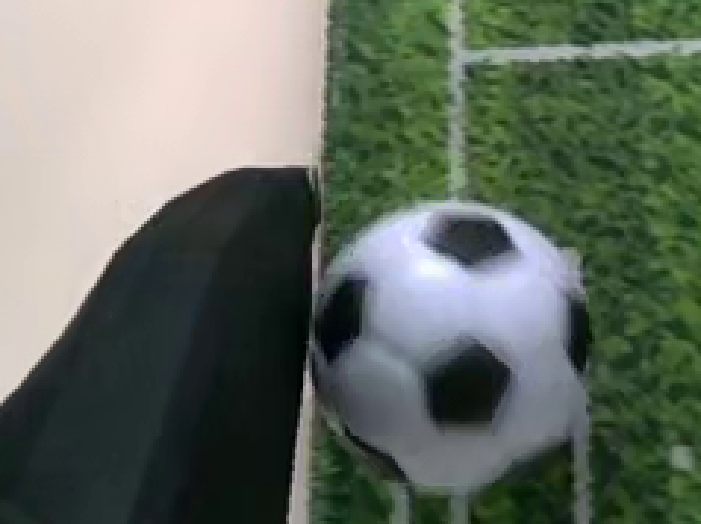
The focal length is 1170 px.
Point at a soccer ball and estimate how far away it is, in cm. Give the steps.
Position in the image: (452, 348)
Edge pixels: (449, 204), (449, 490)
Size in the image = 490 - 204 = 286 px
Physical size ≈ 2.3 cm
Distance = focal length · physical size / size in the image = 1170 · 2.3 / 286 = 9.4 cm
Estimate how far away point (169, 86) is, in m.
0.13
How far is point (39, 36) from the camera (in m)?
0.14
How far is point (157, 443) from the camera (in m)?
0.06
